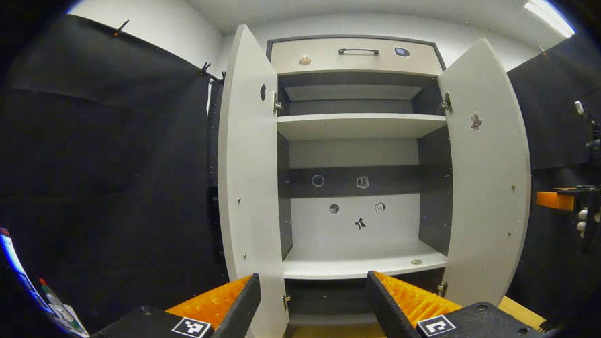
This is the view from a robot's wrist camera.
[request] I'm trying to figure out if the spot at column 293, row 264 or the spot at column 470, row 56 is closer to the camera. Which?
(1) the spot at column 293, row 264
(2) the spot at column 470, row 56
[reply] 2
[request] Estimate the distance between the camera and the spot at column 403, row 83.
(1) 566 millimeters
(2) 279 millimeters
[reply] 1
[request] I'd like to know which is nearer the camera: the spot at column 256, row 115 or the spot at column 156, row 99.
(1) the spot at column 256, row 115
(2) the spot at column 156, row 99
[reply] 1
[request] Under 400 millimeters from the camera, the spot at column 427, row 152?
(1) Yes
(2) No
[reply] 2
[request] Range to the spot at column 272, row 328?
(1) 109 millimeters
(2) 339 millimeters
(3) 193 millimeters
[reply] 2
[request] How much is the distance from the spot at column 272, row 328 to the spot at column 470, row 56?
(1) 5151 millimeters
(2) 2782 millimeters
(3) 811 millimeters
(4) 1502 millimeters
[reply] 3
